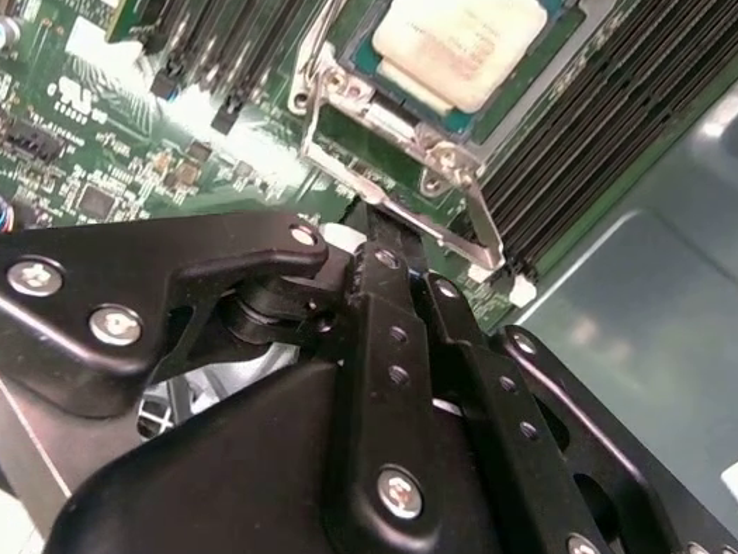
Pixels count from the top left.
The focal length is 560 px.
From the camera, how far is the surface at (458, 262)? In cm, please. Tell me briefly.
Close to 22.2 centimetres.

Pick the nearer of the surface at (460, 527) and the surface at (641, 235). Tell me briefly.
The surface at (460, 527) is nearer.

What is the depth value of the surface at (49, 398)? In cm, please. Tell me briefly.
I'd estimate 6.5 centimetres.

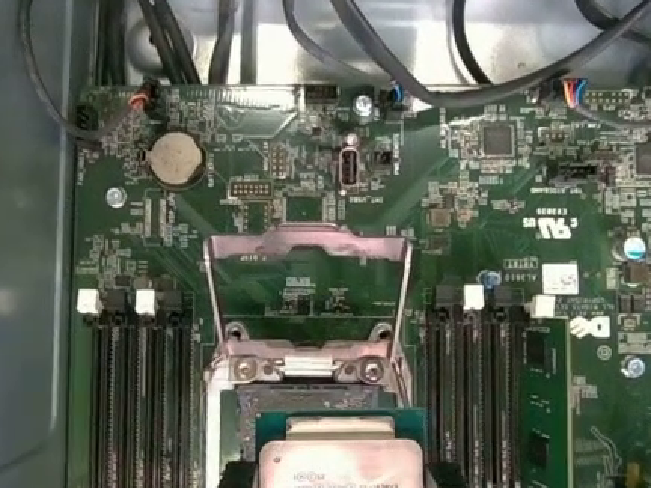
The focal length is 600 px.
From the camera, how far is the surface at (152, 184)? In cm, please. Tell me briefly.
Close to 22.8 centimetres.

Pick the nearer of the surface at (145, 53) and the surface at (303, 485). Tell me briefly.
The surface at (303, 485) is nearer.

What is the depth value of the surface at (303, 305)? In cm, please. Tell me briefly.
I'd estimate 22.4 centimetres.

